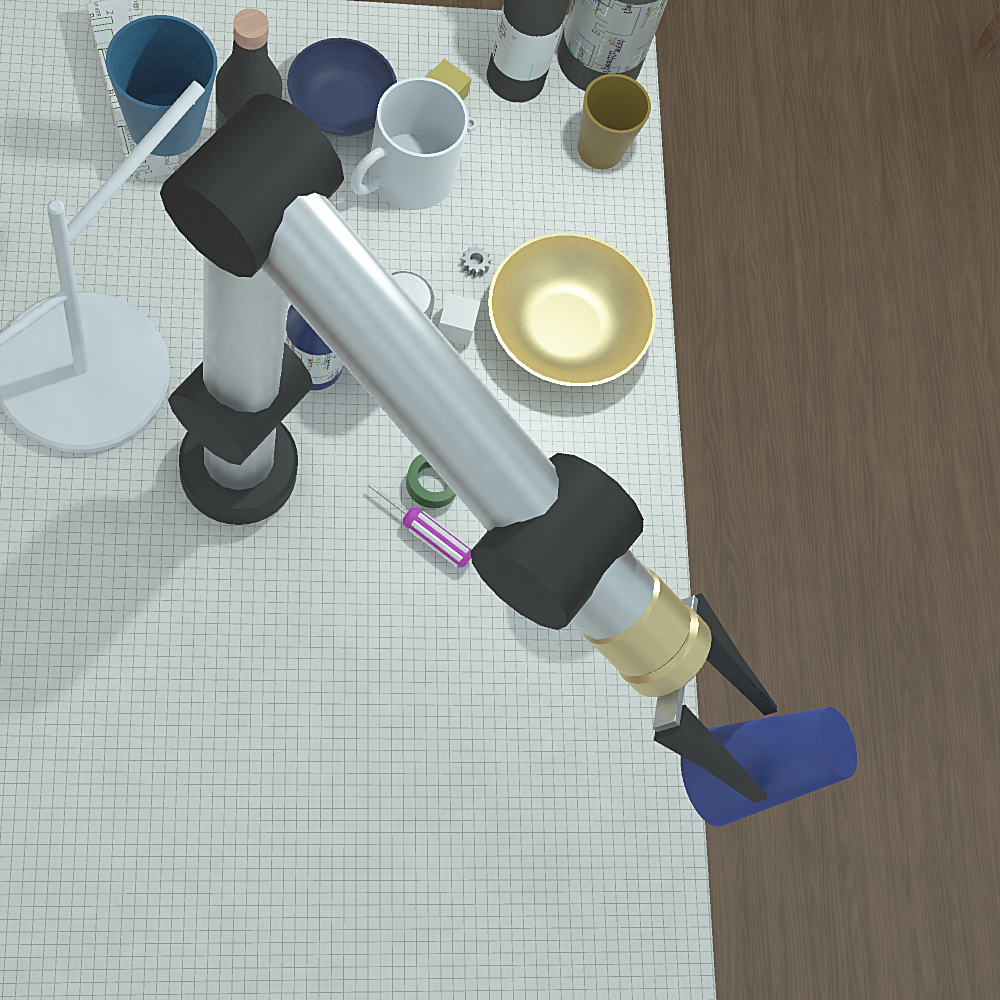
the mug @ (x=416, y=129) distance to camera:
1.80m
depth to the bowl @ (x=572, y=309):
1.77m
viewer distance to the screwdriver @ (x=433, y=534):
1.65m
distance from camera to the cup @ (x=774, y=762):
1.32m
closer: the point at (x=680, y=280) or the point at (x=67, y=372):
the point at (x=67, y=372)
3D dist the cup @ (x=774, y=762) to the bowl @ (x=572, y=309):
0.60m
